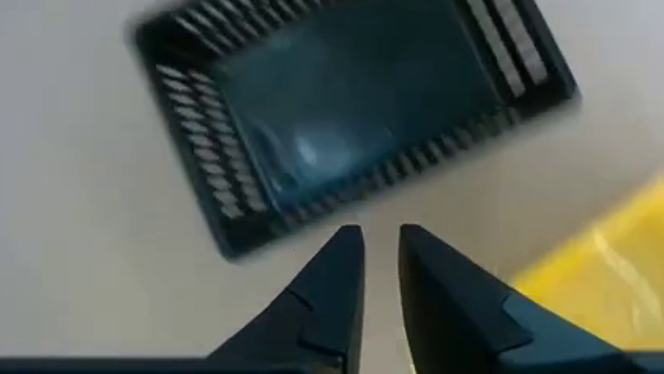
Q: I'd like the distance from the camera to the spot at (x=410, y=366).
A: 26.1 centimetres
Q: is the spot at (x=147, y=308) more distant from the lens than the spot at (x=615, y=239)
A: yes
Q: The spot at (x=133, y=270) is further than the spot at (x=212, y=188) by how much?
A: 7.2 centimetres
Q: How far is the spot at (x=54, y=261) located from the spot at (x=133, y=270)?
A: 5.0 centimetres
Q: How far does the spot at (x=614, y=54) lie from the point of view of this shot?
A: 24.2 centimetres
